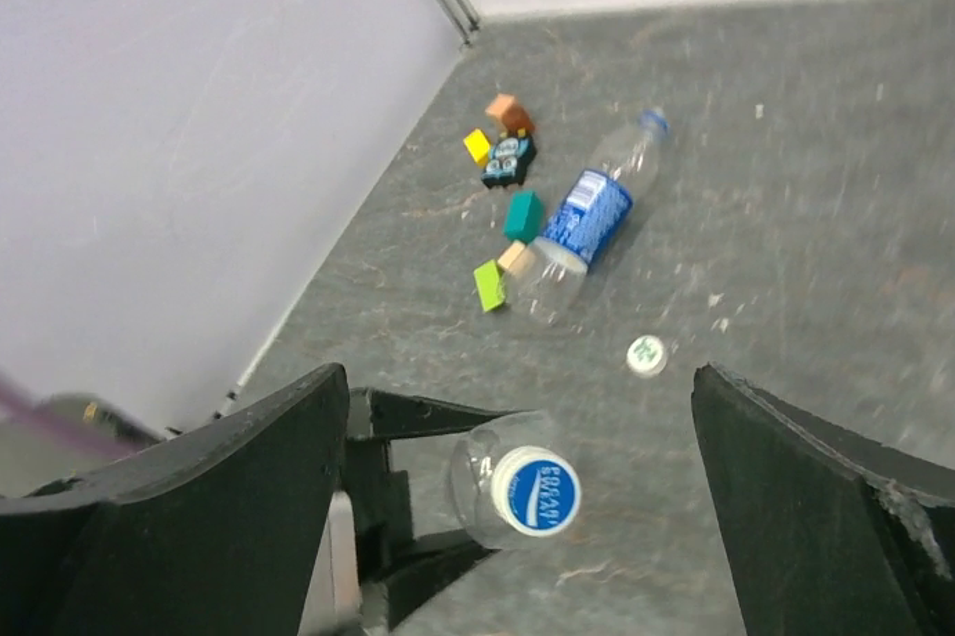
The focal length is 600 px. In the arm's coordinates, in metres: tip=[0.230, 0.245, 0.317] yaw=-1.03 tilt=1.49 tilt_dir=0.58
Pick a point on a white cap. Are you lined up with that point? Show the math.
White cap: pixel (535, 490)
Spot straight below the gripper: (755, 571)
Error right in the picture ≈ -0.032 m
Error up in the picture ≈ -0.007 m, ignoring height (the point only appears above the landing spot because of the viewpoint)
Picture right, in the arm's axes = (cos(yaw), sin(yaw)) = (cos(-1.03), sin(-1.03)) = (0.515, -0.857)
Picture up, in the arm's axes = (-sin(yaw), cos(yaw)) = (0.857, 0.515)
Move = error right · picture right + error up · picture up = -0.032 · (0.515, -0.857) + (-0.007) · (0.857, 0.515) = (-0.022, 0.024) m
Goal = tip + move = (0.230, 0.245) + (-0.022, 0.024) = (0.208, 0.269) m
Length of the move = √((-0.022)² + 0.024²) = 0.033 m
Lined up (within 0.02 m)? 0.033 ≥ 0.02, so no
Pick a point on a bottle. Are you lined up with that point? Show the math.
Bottle: pixel (547, 270)
Spot straight below the gripper: (755, 571)
Error right in the picture ≈ -0.124 m
Error up in the picture ≈ 0.261 m
Picture right, in the arm's axes = (cos(yaw), sin(yaw)) = (cos(-1.03), sin(-1.03)) = (0.515, -0.857)
Picture up, in the arm's axes = (-sin(yaw), cos(yaw)) = (0.857, 0.515)
Move = error right · picture right + error up · picture up = -0.124 · (0.515, -0.857) + 0.261 · (0.857, 0.515) = (0.160, 0.241) m
Goal = tip + move = (0.230, 0.245) + (0.160, 0.241) = (0.390, 0.486) m
Length of the move = √(0.160² + 0.241²) = 0.289 m
Lined up (within 0.02 m)? 0.289 ≥ 0.02, so no
